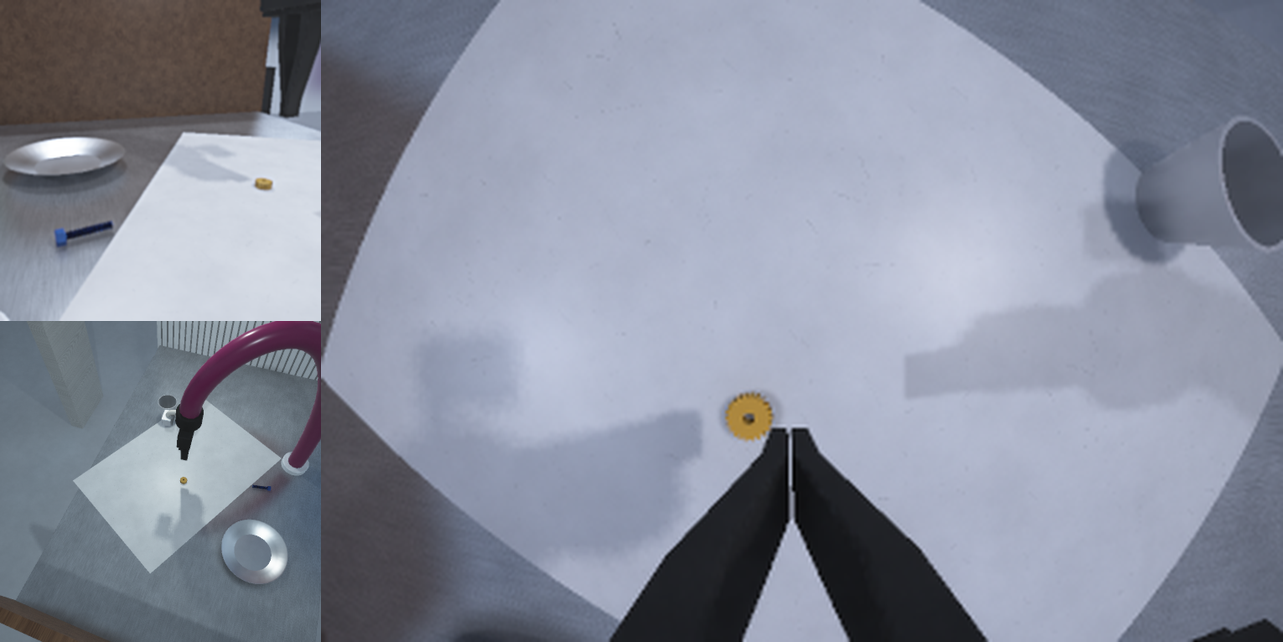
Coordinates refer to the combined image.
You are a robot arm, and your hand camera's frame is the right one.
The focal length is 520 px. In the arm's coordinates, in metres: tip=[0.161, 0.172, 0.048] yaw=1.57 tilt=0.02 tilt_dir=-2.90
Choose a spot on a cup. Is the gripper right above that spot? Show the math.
Cup: pixel (1200, 197)
Going straight down, the gripper lands at: (789, 399)
Offset right in the image ≈ 0.215 m
Offset up in the image ≈ 0.106 m
Image right, in the arm's axes = (cos(yaw), sin(yaw)) = (cos(1.57), sin(1.57)) = (0.001, 1.000)
Image up, in the arm's axes = (-sin(yaw), cos(yaw)) = (-1.000, 0.001)
Move = offset right × image right + offset up × image up = 0.215 × (0.001, 1.000) + 0.106 × (-1.000, 0.001) = (-0.106, 0.215) m
New position = tip + move = (0.161, 0.172) + (-0.106, 0.215) = (0.055, 0.387) m
Distance to move = √((-0.106)² + 0.215²) = 0.240 m
Lined up (within 0.02 m)? 0.240 ≥ 0.02, so no
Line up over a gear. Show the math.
Gear: pixel (744, 423)
Going straight down, the gripper lands at: (789, 399)
Offset right in the image ≈ -0.024 m
Offset up in the image ≈ -0.011 m
Image right, in the arm's axes = (cos(yaw), sin(yaw)) = (cos(1.57), sin(1.57)) = (0.001, 1.000)
Image up, in the arm's axes = (-sin(yaw), cos(yaw)) = (-1.000, 0.001)
Move = offset right × image right + offset up × image up = -0.024 × (0.001, 1.000) + (-0.011) × (-1.000, 0.001) = (0.011, -0.024) m
New position = tip + move = (0.161, 0.172) + (0.011, -0.024) = (0.172, 0.148) m
Distance to move = √(0.011² + (-0.024)²) = 0.026 m
Lined up before moving (within 0.02 m)? 0.026 ≥ 0.02, so no
